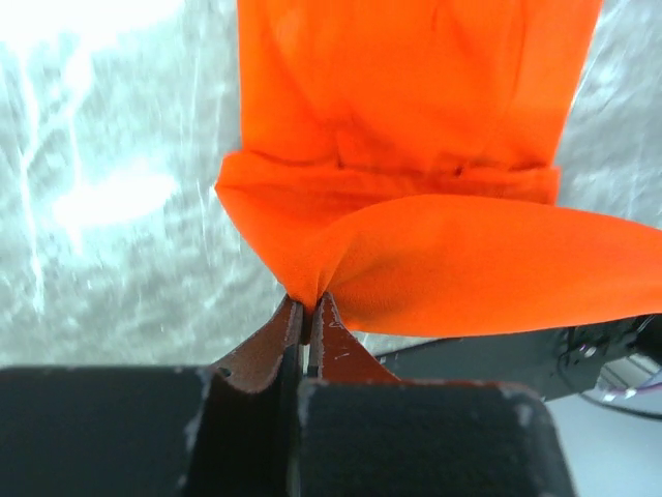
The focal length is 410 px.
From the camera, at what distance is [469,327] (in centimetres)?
16.6

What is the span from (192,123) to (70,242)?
0.115 meters

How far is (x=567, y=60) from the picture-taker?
276mm

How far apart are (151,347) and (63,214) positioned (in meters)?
0.118

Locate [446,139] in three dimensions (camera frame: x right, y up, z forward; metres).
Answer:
(0.080, 0.077, 0.277)

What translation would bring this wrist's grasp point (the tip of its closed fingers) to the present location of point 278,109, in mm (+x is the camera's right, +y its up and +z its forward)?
(-25, 105, 100)

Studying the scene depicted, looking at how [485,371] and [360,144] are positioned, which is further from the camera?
[485,371]

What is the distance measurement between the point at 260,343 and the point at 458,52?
0.783 feet

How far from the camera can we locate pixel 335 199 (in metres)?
0.269

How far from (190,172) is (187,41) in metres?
0.077

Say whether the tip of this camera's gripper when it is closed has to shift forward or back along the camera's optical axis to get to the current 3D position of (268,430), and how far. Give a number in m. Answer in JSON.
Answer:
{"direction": "back", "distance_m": 0.098}

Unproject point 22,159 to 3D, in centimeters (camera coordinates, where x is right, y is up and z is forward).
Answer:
(-18.4, 5.4, 23.9)

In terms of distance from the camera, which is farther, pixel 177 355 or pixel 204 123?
pixel 177 355

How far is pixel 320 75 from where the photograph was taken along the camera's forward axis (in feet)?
0.801

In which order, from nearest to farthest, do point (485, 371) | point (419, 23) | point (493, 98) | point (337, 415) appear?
point (337, 415), point (419, 23), point (493, 98), point (485, 371)

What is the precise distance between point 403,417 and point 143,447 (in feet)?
0.065

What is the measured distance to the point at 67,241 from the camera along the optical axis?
0.873ft

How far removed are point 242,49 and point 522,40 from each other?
0.178 metres

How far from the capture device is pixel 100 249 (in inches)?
10.74

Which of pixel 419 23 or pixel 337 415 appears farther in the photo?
pixel 419 23

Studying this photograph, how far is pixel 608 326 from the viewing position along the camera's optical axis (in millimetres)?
408

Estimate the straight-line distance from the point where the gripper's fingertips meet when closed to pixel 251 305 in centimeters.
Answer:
17.9

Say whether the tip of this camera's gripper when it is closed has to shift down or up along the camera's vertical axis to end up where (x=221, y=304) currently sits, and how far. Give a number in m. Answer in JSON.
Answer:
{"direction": "down", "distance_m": 0.024}

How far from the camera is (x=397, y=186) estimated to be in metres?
0.280

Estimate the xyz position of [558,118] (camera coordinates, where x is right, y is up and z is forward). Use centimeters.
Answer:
(16.7, 9.7, 29.4)

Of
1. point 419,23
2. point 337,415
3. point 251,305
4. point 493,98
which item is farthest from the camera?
point 251,305

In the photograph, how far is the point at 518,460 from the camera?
2.9 cm
